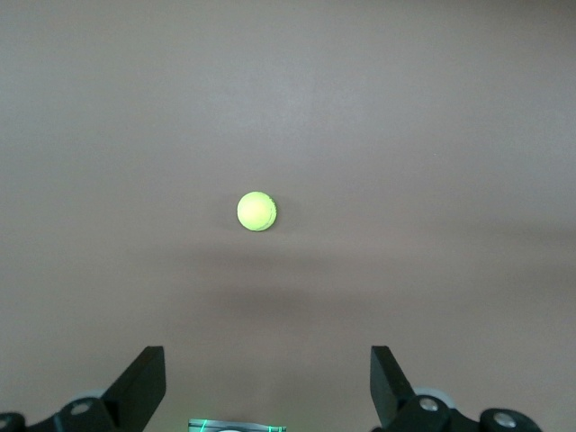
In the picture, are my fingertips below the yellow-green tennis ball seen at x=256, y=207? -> Yes.
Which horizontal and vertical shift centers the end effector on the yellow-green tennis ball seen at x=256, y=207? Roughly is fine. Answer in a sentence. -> To line the gripper up with the yellow-green tennis ball seen at x=256, y=207, it should move 4 cm to the left and 5 cm up.
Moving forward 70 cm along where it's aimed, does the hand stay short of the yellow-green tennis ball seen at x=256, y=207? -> No.
